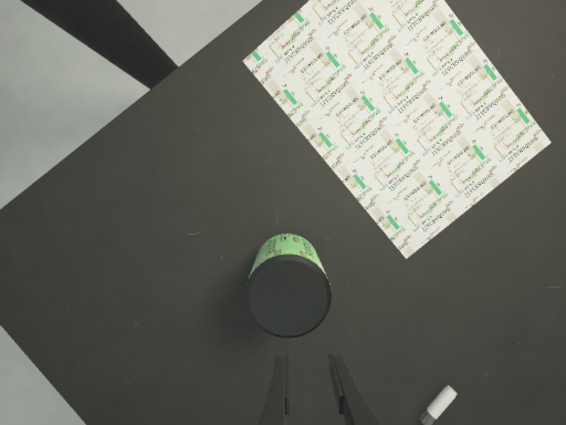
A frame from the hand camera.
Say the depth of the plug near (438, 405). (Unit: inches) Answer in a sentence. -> From the lens, the plug near (438, 405) is about 14.6 inches away.
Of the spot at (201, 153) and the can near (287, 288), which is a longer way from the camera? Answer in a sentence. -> As for the spot at (201, 153) and the can near (287, 288), the farther away is the spot at (201, 153).
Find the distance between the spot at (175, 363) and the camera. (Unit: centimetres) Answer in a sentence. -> From the lens, the spot at (175, 363) is about 37.9 centimetres away.
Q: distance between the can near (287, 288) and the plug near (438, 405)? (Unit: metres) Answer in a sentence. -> The plug near (438, 405) lies at a distance from the can near (287, 288) of about 0.276 metres.
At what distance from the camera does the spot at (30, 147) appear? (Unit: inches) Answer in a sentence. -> The z-distance from the camera to the spot at (30, 147) is 46.0 inches.
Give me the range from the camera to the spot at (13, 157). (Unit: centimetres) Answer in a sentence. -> From the viewpoint of this photo, the spot at (13, 157) is 117.4 centimetres away.
